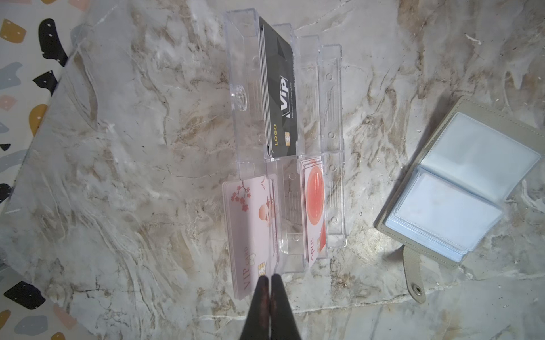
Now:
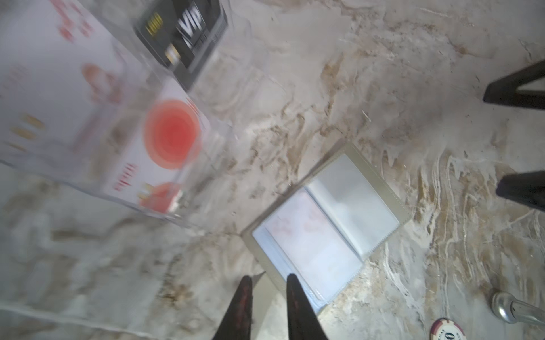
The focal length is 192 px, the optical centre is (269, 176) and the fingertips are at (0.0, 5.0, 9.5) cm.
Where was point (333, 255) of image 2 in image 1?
[468, 214]
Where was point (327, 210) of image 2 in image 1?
[452, 178]
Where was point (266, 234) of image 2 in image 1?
[398, 221]
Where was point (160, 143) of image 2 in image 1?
[313, 209]
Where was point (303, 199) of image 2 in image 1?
[424, 179]
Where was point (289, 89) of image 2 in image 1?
[366, 64]
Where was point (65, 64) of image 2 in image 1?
[253, 224]
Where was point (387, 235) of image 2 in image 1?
[527, 172]
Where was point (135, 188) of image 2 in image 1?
[315, 248]
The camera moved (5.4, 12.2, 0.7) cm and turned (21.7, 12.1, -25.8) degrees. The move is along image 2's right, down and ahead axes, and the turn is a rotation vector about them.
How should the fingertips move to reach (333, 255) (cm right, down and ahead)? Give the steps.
In image 1: (468, 214)
Lens distortion: small
Without the rotation = (468, 214) rotated by (-21.7, -12.1, 25.8) degrees = (382, 368)
Shift in y = 368 - 255 = 113 px
Pixels from centre = 368 - 176 = 192 px
Depth = (focal length * move down - pixels from centre * move ahead) / shift = (192 * 12.2 - 192 * 0.7) / 113 = (2342.4 - 134.4) / 113 = 2208 / 113 = 19.5 cm
Right of the camera ≈ 6.6 cm
Down from the camera ≈ 7.6 cm
From the fingertips = (right, down, depth) - fingertips = (6.6, 7.6, 19.5) - (0.0, 5.0, 9.5) = (6.6, 2.6, 10.0) cm
Is that point where the fingertips would close? no
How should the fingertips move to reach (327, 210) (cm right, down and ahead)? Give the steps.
In image 1: (452, 178)
Lens distortion: small
Without the rotation = (452, 178) rotated by (-21.7, -12.1, 25.8) degrees = (374, 319)
Shift in y = 319 - 210 = 109 px
Pixels from centre = 319 - 176 = 143 px
Depth = (focal length * move down - pixels from centre * move ahead) / shift = (192 * 12.2 - 143 * 0.7) / 109 = (2342.4 - 100.1) / 109 = 2242.3 / 109 = 20.6 cm
Right of the camera ≈ 6.3 cm
Down from the camera ≈ 3.5 cm
From the fingertips = (right, down, depth) - fingertips = (6.3, 3.5, 20.6) - (0.0, 5.0, 9.5) = (6.3, -1.5, 11.1) cm
Is that point where the fingertips would close? no
